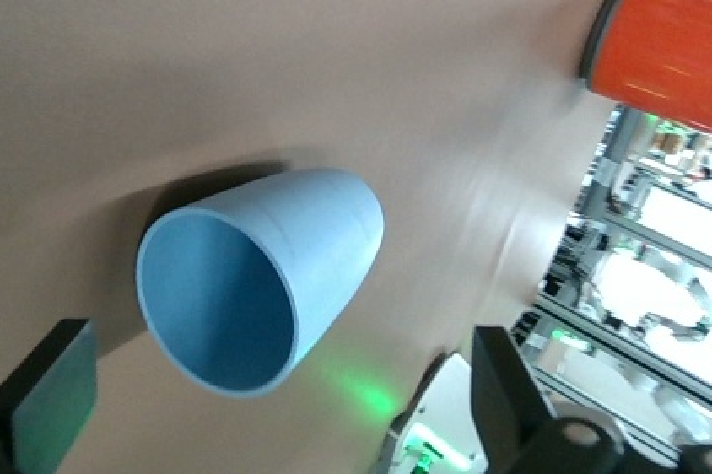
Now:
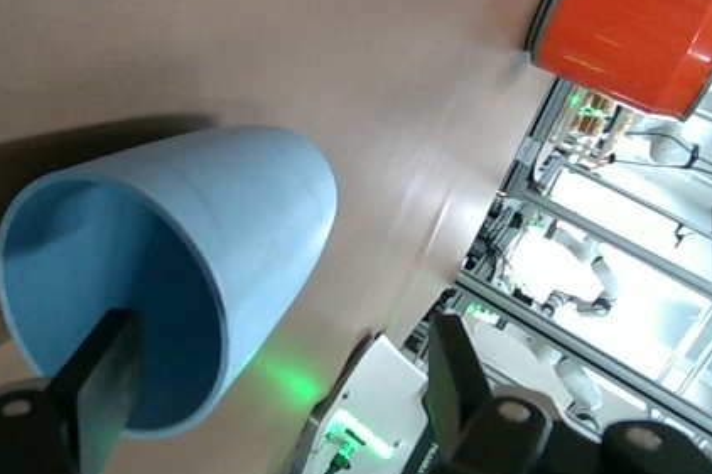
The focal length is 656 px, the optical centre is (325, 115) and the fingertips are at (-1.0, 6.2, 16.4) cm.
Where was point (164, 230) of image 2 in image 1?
[254, 251]
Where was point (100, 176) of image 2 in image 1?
[207, 211]
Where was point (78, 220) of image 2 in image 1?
[191, 244]
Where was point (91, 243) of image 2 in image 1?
[202, 261]
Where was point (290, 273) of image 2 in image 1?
[343, 288]
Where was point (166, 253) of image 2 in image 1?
[255, 271]
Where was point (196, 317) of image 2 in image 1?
[278, 321]
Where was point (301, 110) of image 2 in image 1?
[357, 150]
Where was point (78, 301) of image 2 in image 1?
[192, 303]
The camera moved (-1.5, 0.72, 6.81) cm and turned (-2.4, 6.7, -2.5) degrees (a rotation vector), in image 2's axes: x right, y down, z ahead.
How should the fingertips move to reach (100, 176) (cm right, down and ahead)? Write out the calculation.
Same point in image 1: (207, 211)
Lens distortion: small
With the camera's turn undone = (207, 211) rotated by (2.4, -6.7, 2.5) degrees = (123, 178)
Parallax in x = 123 - 100 = 23 px
Pixels from centre = 123 - 325 = -202 px
Depth = (focal length × move right - pixels from centre × move ahead) / parallax = (656 × (-1.5) - (-202) × 6.81) / 23 = (-984 - (-1375.62)) / 23 = 391.62 / 23 = 17.0 cm
Right of the camera = (x - centre x) × depth / focal length = (100 - 325) × 17.0 / 656 = -5.8 cm
Down from the camera = (y - centre y) × depth / focal length = (176 - 115) × 17.0 / 656 = 1.6 cm
From the fingertips = (right, down, depth) - fingertips = (-5.8, 1.6, 17.0) - (-1.0, 6.2, 16.4) = (-4.8, -4.6, 0.6) cm
Would the fingertips close on that exact spot? no
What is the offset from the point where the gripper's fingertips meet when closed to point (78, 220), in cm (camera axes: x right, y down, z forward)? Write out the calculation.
Same point in image 1: (191, 244)
Lens distortion: small
With the camera's turn undone = (191, 244) rotated by (2.4, -6.7, 2.5) degrees = (105, 212)
Parallax in x = 105 - 78 = 27 px
Pixels from centre = 105 - 325 = -220 px
Depth = (focal length × move right - pixels from centre × move ahead) / parallax = (656 × (-1.5) - (-220) × 6.81) / 27 = (-984 - (-1498.2)) / 27 = 514.2 / 27 = 19.0 cm
Right of the camera = (x - centre x) × depth / focal length = (78 - 325) × 19.0 / 656 = -7.2 cm
Down from the camera = (y - centre y) × depth / focal length = (220 - 115) × 19.0 / 656 = 3.0 cm
From the fingertips = (right, down, depth) - fingertips = (-7.2, 3.0, 19.0) - (-1.0, 6.2, 16.4) = (-6.2, -3.2, 2.6) cm
Would the fingertips close on that exact spot? no
